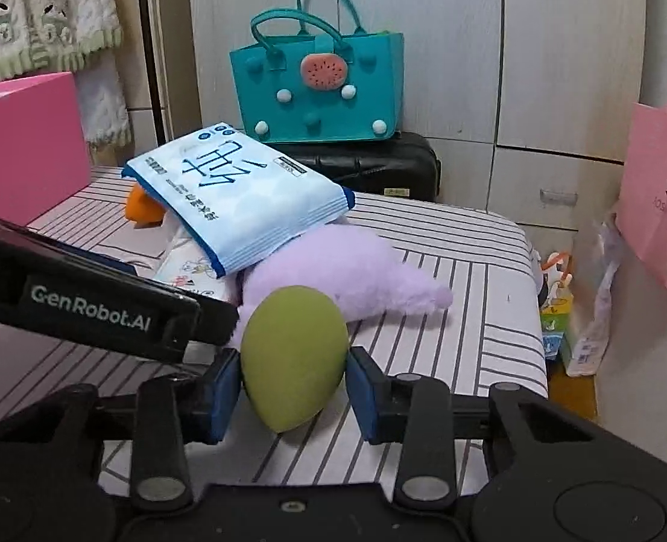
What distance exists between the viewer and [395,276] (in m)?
0.200

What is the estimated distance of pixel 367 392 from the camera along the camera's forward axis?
111 mm

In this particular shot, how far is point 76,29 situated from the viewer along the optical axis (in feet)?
2.893

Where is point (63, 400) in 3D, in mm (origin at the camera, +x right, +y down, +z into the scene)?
(-54, 27, 77)

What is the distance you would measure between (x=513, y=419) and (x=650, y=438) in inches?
32.92

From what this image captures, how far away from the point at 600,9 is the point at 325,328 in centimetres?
99.9

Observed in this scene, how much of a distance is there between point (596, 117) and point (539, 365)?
2.979 feet

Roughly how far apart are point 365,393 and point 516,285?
16.7 cm

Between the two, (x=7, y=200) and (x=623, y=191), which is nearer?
(x=7, y=200)

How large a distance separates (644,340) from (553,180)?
423 millimetres

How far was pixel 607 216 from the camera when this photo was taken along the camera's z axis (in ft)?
2.943

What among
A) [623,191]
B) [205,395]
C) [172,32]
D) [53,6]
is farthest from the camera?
[172,32]

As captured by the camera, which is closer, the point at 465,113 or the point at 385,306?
the point at 385,306

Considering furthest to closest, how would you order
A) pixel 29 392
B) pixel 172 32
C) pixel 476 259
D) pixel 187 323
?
pixel 172 32, pixel 476 259, pixel 29 392, pixel 187 323

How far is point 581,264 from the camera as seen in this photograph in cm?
96.7

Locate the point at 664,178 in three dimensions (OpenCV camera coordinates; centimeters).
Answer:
(56.1, -14.8, 58.9)

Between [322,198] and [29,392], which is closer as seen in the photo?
[29,392]

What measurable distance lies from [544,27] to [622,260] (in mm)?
524

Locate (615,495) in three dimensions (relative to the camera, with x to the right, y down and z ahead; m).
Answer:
(0.042, 0.033, 0.050)

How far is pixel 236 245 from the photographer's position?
7.78 inches

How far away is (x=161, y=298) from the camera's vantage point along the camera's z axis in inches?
5.00

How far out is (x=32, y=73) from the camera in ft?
2.682

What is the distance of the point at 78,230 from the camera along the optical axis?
29.9 centimetres
